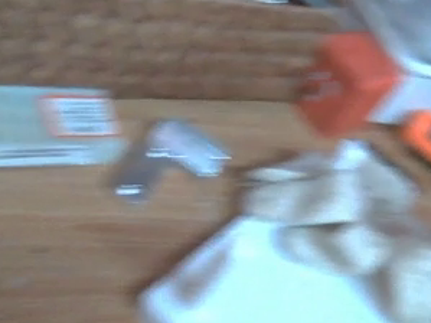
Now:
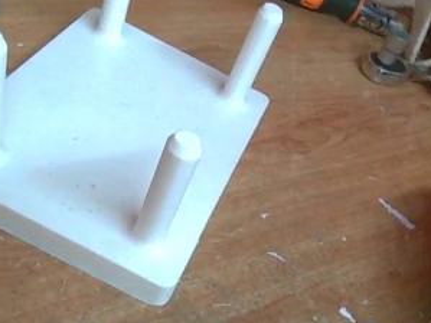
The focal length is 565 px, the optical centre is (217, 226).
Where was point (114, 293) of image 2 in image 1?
out of view
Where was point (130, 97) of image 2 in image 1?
[317, 276]
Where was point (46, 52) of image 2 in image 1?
[256, 220]
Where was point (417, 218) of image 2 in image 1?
out of view
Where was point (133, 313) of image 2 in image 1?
out of view
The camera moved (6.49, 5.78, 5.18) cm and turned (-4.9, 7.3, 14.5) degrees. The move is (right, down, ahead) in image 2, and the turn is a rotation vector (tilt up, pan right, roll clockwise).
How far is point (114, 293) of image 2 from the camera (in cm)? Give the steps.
Same point in image 1: out of view, so can't triangulate
Depth by eye ~ 23.8 cm
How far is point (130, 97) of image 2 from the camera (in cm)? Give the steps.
Same point in image 1: (317, 276)
Lens distortion: small
With the camera's turn undone = (317, 276) rotated by (4.9, -7.3, -14.5) degrees = (248, 210)
Disparity in x = 248 - 130 = 118 px
Pixels from centre = 248 - 217 = 31 px
Depth = (focal length * move right - pixels from centre * move ahead) / disparity = (565 * 6.49 - 31 * 5.18) / 118 = (3666.85 - 160.58) / 118 = 3506.27 / 118 = 29.7 cm
